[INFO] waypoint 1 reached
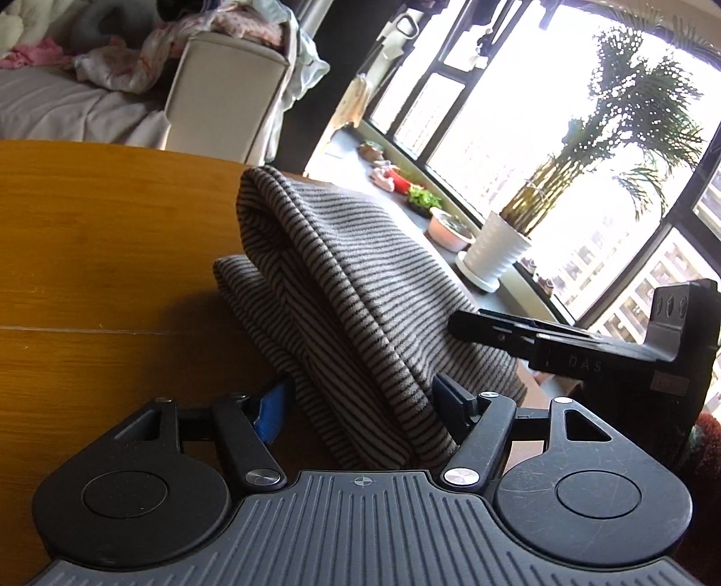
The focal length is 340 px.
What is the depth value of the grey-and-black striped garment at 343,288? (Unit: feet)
0.5ft

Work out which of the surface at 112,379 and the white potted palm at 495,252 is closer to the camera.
the surface at 112,379

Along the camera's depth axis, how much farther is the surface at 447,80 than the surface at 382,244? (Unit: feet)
8.0ft

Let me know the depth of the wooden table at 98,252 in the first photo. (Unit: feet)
0.6ft

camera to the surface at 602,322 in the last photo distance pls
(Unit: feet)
5.2ft

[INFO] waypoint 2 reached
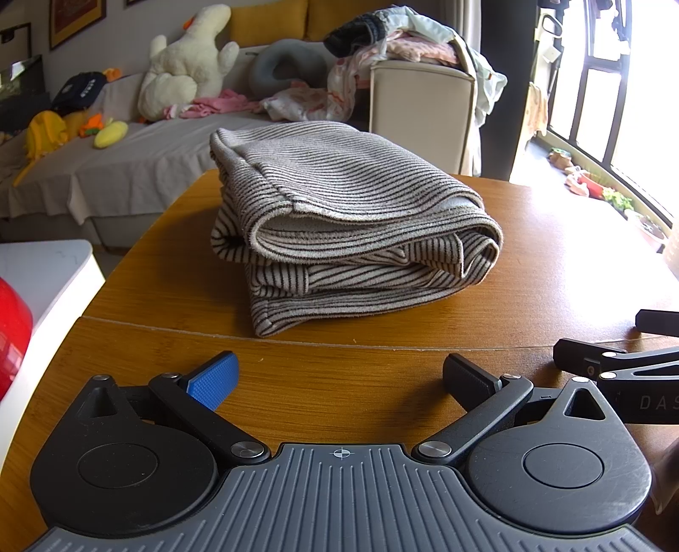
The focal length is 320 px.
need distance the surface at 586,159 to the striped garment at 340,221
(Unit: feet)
10.4ft

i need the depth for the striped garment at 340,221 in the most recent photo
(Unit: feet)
0.5ft

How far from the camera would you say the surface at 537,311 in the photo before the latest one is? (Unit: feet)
6.0ft

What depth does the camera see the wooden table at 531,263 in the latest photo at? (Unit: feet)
0.7ft

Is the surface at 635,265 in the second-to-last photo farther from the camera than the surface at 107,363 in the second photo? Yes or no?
yes

